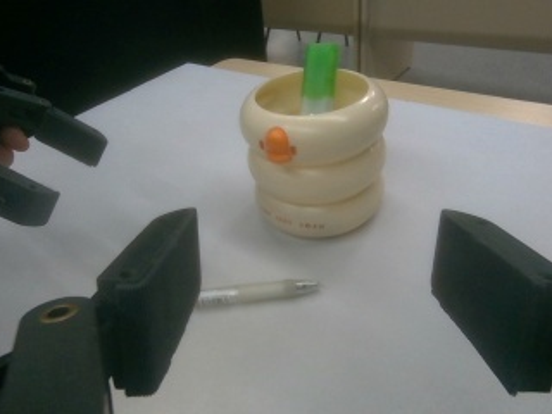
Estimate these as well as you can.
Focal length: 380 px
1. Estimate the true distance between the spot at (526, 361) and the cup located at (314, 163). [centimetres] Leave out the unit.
17.9
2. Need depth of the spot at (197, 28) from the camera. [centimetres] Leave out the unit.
111.3
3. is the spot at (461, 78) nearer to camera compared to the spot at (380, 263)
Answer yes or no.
No
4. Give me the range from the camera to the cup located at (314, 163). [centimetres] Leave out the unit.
23.5
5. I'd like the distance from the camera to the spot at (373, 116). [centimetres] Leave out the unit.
23.3
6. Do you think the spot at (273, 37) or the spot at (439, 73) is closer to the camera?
spot at (439, 73)
